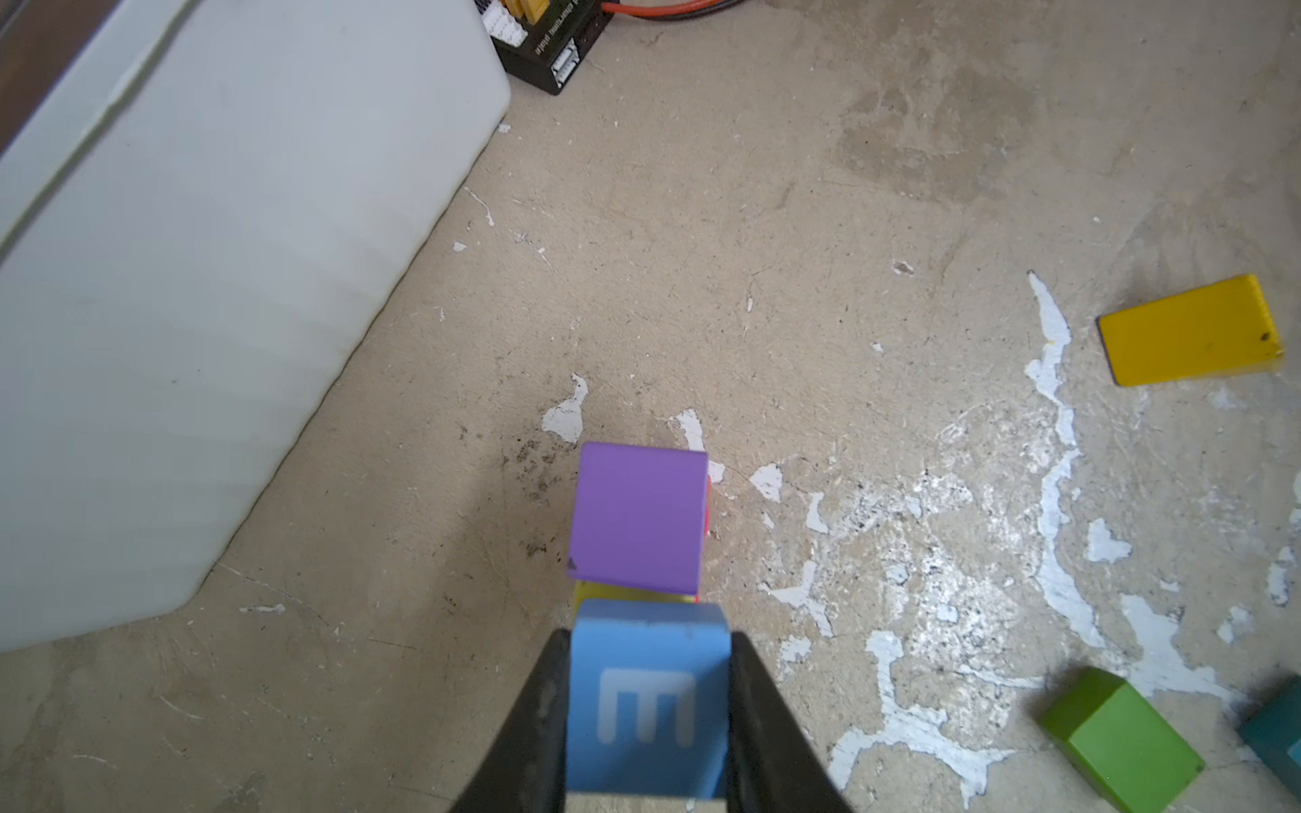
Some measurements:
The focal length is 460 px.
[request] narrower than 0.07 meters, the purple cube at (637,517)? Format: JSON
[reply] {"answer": true}
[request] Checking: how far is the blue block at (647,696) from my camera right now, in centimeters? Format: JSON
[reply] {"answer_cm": 8.3}
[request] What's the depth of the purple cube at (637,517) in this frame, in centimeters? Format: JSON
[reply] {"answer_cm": 10.2}
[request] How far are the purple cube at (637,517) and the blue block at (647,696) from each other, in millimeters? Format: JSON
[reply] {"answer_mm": 32}
